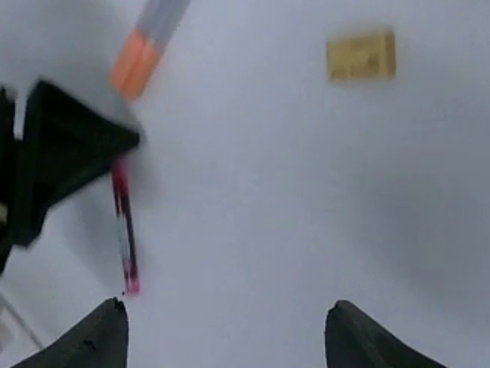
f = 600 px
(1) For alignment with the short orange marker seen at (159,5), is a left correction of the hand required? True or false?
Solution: true
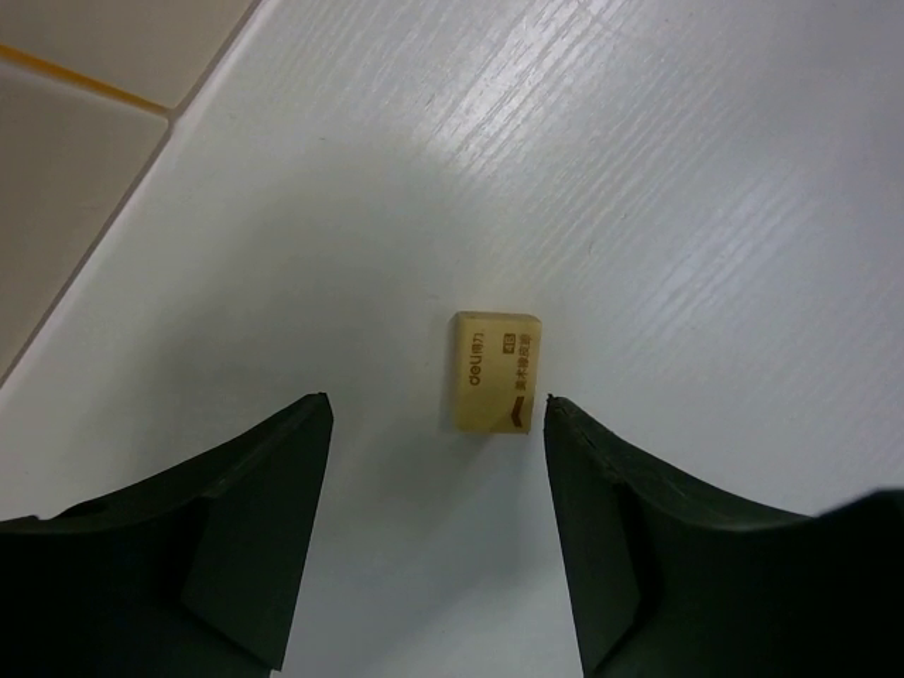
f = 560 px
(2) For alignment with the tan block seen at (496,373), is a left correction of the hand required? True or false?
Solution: false
